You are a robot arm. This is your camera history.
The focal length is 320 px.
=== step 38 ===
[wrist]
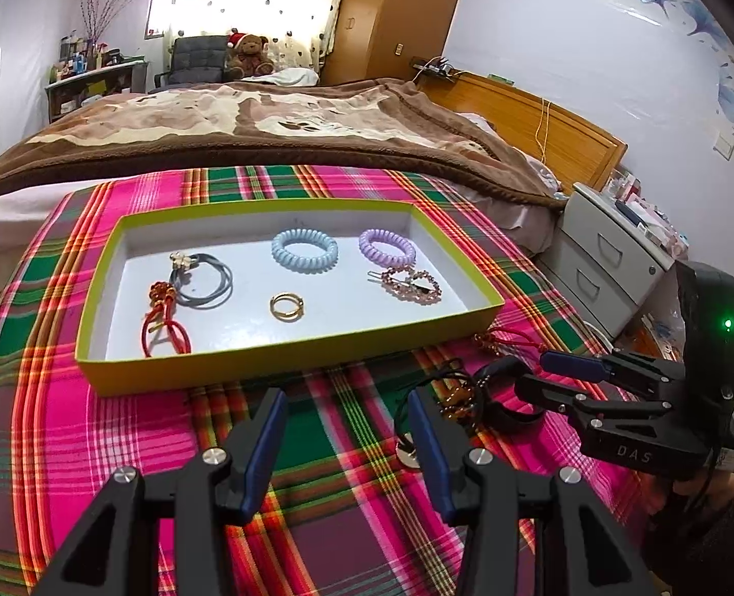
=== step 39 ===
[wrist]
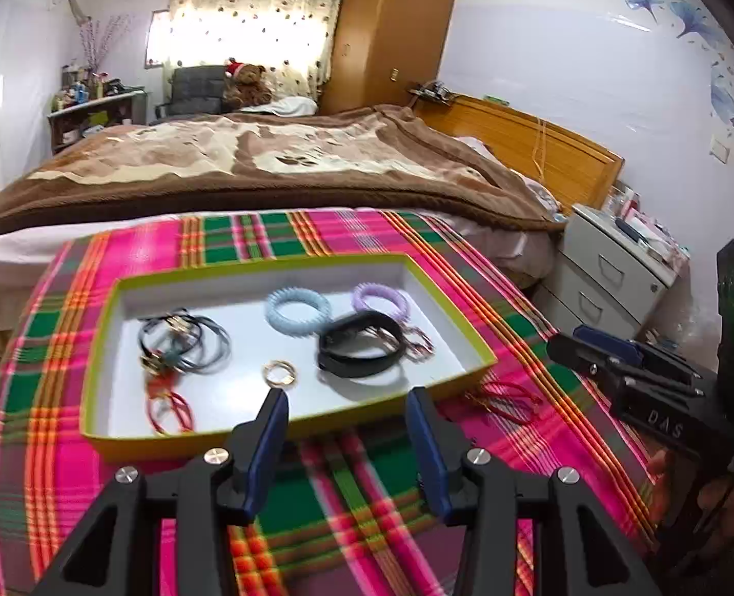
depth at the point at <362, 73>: 169.5 centimeters
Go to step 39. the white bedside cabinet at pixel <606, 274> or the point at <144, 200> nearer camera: the point at <144, 200>
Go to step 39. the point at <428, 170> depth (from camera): 111.2 centimeters
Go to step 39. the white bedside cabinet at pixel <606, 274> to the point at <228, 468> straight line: 102.1 centimeters
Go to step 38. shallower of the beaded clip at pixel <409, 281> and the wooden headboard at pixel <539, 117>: the beaded clip
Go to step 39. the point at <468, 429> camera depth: 20.7 centimeters
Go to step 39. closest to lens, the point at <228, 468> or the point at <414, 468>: the point at <228, 468>
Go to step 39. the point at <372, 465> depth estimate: 17.5 centimeters
